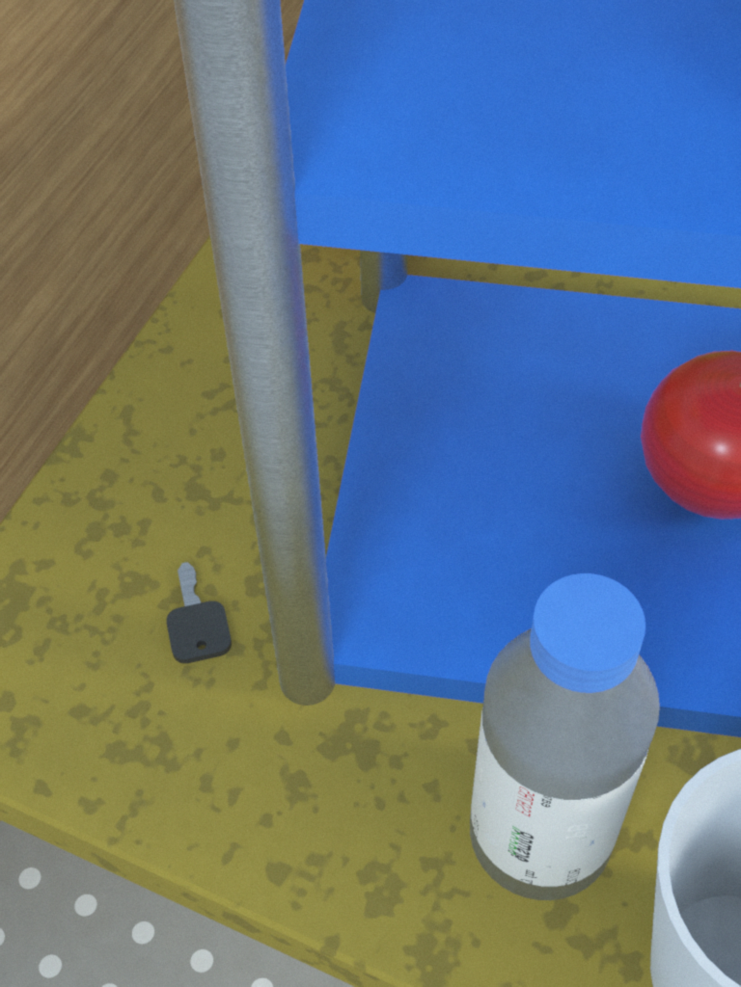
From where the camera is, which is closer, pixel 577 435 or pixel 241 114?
pixel 241 114

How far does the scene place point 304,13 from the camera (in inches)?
14.37

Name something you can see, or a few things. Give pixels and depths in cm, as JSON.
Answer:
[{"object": "bottle", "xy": [562, 739], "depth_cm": 39.2}]

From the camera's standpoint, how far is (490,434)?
1.910 ft

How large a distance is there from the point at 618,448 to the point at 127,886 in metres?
0.854

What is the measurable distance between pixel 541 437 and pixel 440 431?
0.042 m

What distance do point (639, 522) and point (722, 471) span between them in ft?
0.168

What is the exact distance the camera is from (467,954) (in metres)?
0.477

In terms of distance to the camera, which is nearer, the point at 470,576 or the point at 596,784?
the point at 596,784

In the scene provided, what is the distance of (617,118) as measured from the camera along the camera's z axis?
0.340 metres

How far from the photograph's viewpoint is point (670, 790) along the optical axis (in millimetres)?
509

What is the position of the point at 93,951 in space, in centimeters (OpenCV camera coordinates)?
(-24.6, 40.8, 123.8)

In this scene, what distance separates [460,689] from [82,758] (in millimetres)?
144

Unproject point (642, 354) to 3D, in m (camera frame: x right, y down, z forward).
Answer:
(0.118, -0.061, 0.605)

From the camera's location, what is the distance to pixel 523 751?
1.315 feet

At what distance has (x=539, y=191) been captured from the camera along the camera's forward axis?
326 millimetres

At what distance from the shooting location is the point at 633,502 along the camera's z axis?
0.561m

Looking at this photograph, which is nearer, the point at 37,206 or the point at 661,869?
the point at 661,869
